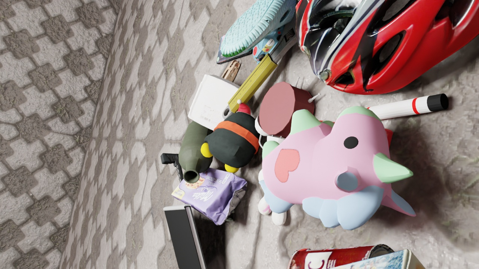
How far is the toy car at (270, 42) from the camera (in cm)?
70.8
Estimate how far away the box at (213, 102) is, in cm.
77.8
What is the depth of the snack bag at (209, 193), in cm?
71.2
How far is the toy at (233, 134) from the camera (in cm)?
66.3
